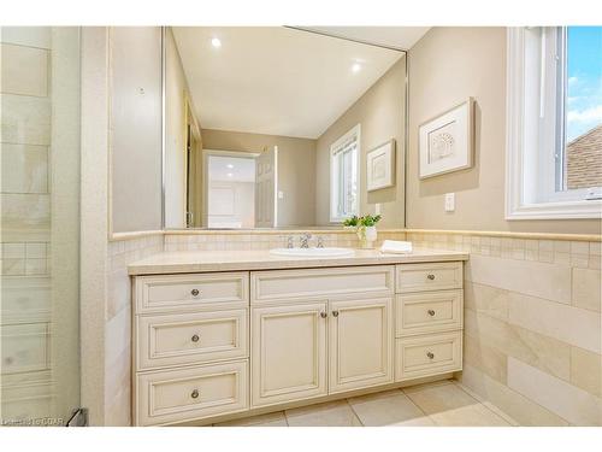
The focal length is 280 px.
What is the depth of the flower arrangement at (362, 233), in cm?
189.7
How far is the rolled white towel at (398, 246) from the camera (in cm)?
161.7
